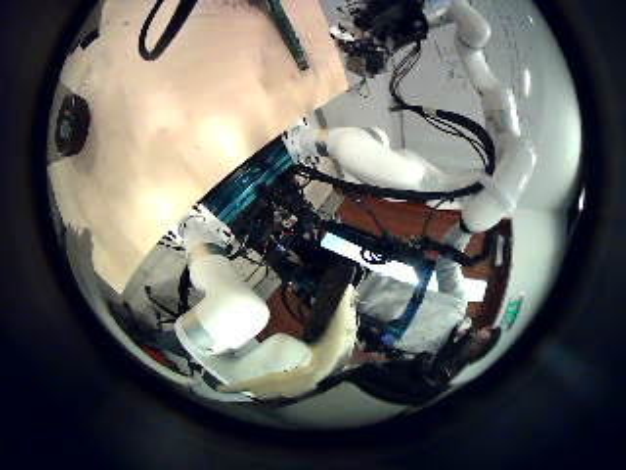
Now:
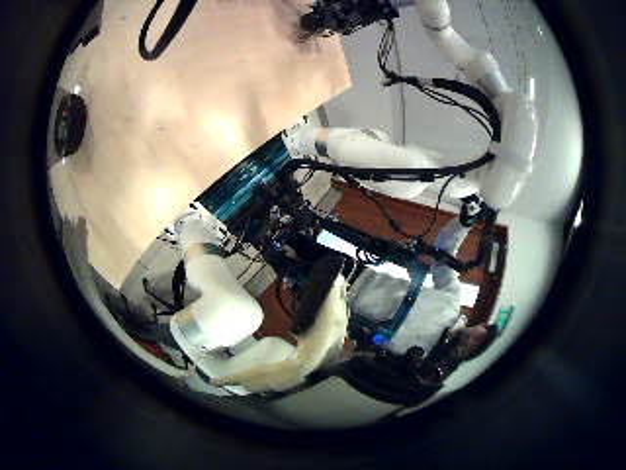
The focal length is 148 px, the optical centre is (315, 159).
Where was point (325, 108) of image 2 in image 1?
[323, 111]
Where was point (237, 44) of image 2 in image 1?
[237, 49]
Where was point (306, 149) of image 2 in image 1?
[306, 150]
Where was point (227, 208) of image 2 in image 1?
[231, 210]
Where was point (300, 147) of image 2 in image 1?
[300, 149]
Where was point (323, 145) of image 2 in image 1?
[323, 145]
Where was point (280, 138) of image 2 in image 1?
[281, 140]
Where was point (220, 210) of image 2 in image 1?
[223, 212]
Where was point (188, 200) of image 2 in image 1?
[190, 203]
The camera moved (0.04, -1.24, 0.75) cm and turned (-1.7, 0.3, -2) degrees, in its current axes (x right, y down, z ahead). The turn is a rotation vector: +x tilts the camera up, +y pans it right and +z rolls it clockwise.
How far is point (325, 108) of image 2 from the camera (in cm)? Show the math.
In image 1: (323, 111)
Lens distortion: small
Without the rotation = (323, 111) rotated by (1.7, -0.3, 2) degrees = (324, 106)
Parallax in y = 106 − 108 = -2 px, too small to triangulate
Depth ≈ 144.3 cm
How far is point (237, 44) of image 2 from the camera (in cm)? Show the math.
In image 1: (237, 49)
Lens distortion: too large to triangulate
Depth ≈ 28.4 cm
